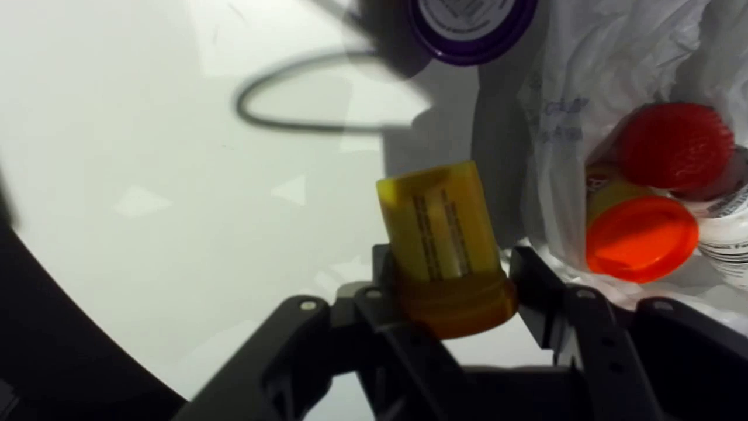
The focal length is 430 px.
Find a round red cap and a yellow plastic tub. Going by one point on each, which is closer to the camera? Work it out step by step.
Round red cap: pixel (674, 146), depth ≈ 20.7 cm
Yellow plastic tub: pixel (435, 228), depth ≈ 15.1 cm
Depths: 15.1 < 20.7
Answer: yellow plastic tub
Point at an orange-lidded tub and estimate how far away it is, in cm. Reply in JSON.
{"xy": [640, 239], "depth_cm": 21.0}
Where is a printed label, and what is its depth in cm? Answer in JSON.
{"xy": [724, 249], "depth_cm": 23.2}
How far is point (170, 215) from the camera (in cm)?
28.1
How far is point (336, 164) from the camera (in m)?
0.256
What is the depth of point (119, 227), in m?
0.288
